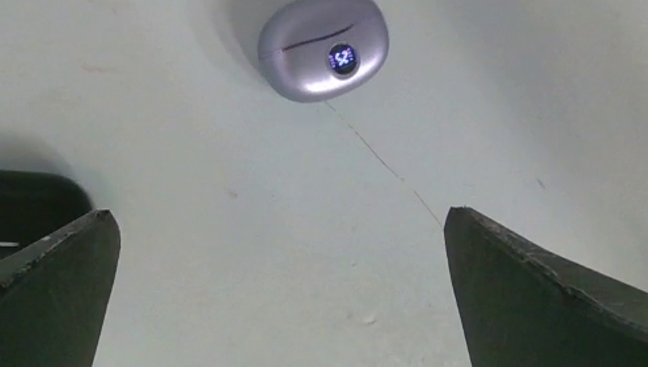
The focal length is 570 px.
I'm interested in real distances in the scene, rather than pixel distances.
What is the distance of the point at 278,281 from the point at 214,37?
0.400 feet

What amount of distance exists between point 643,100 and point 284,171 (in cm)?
24.8

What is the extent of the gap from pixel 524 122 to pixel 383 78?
95 millimetres

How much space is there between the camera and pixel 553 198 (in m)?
0.35

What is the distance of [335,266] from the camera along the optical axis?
0.30m

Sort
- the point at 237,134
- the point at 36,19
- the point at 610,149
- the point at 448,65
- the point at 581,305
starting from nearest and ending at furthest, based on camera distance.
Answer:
1. the point at 581,305
2. the point at 36,19
3. the point at 237,134
4. the point at 448,65
5. the point at 610,149

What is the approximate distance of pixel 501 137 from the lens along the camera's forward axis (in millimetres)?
331

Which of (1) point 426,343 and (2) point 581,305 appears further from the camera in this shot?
(1) point 426,343

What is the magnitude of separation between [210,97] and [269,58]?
3.4 cm

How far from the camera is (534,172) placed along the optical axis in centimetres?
34.4

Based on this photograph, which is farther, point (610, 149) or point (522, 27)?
point (610, 149)

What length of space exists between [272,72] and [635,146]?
253mm

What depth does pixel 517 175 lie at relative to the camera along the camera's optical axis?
33.9cm

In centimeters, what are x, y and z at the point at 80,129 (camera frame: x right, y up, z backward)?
(-10.6, 2.4, -24.0)

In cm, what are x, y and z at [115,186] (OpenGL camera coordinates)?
(-9.3, -0.1, -24.8)

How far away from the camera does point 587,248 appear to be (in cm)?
36.6

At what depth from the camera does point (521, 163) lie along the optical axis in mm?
339

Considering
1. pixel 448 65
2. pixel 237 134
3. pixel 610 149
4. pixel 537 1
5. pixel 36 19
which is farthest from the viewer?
pixel 610 149

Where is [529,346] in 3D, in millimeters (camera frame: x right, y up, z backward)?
(35, -28, -102)

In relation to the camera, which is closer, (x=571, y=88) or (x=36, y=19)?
(x=36, y=19)

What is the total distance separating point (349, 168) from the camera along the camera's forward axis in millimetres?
294

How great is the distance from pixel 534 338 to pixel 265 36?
18.9cm

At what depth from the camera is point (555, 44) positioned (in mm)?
342
